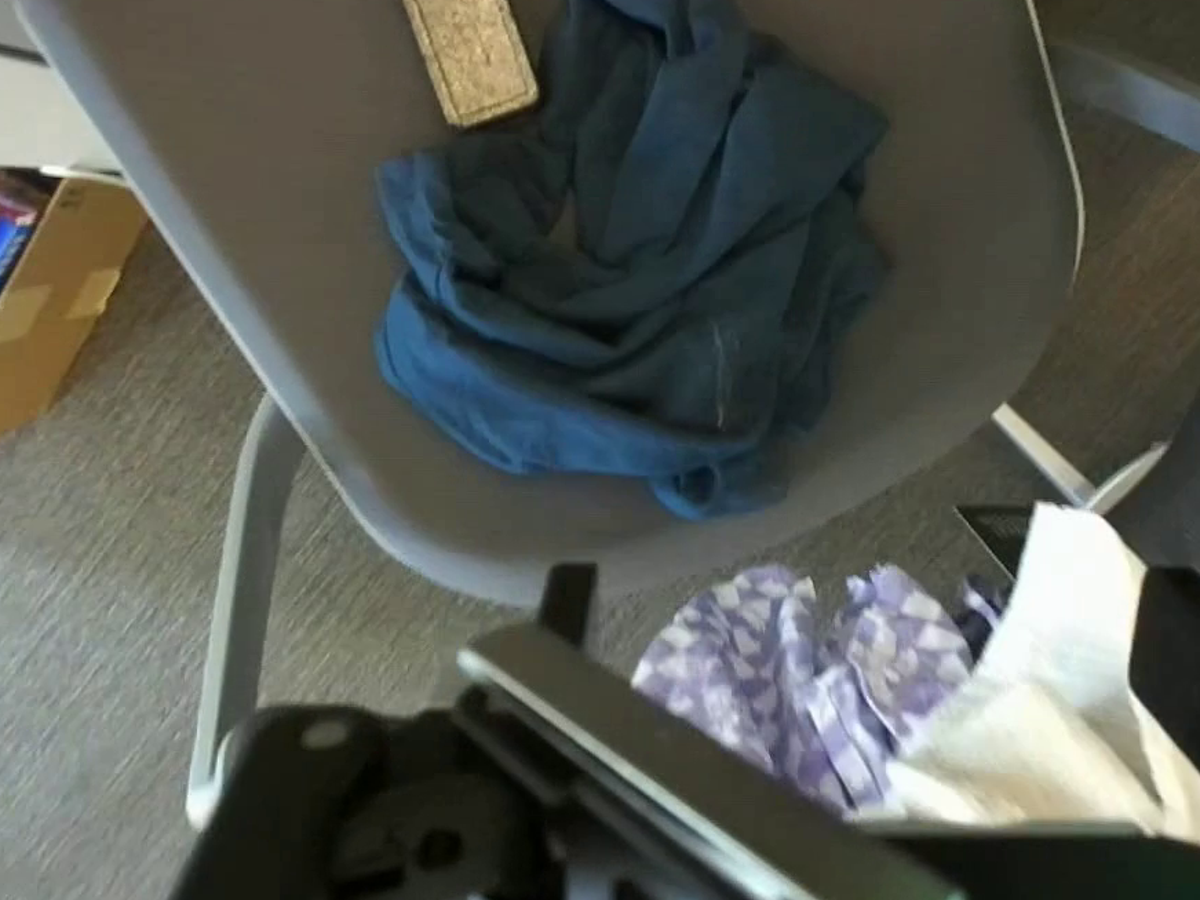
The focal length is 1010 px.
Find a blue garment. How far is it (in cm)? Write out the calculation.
Pixel: (617, 354)
Endpoints: (476, 453), (805, 69)
Size in the image = sqrt((805 - 476)^2 + (453 - 69)^2) = 506 px
Physical size ≈ 27.3 cm
Distance from the camera = focal length * physical size / size in the image = 1010 * 27.3 / 506 = 54.5 cm
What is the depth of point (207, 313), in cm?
135.8
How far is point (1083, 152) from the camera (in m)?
1.359
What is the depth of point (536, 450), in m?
0.568
